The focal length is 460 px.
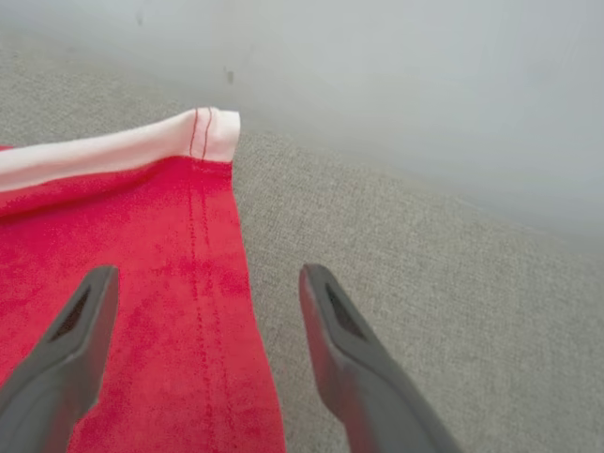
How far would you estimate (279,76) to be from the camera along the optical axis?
1.201ft

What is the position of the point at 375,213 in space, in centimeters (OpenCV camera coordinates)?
(3.2, -0.6, 21.8)

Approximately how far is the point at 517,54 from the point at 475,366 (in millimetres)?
207

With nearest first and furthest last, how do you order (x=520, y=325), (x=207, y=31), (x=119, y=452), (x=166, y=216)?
1. (x=119, y=452)
2. (x=166, y=216)
3. (x=520, y=325)
4. (x=207, y=31)

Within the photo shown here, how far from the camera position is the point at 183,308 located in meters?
0.143

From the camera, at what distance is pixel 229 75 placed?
380 mm

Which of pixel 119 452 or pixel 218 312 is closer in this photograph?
pixel 119 452

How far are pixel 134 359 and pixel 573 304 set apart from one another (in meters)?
0.182

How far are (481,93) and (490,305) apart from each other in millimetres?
177

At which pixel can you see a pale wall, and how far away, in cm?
[468, 33], 29.9 cm

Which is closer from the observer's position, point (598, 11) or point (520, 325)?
point (520, 325)

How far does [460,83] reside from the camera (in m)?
0.323

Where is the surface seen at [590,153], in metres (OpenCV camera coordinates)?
(0.182, -0.047, 0.327)

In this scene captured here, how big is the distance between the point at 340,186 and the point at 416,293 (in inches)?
2.53

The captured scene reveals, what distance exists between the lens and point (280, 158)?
230mm

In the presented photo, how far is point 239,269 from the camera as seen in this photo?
0.161 metres

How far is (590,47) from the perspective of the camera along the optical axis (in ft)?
0.928

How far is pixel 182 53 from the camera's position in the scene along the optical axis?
0.380m
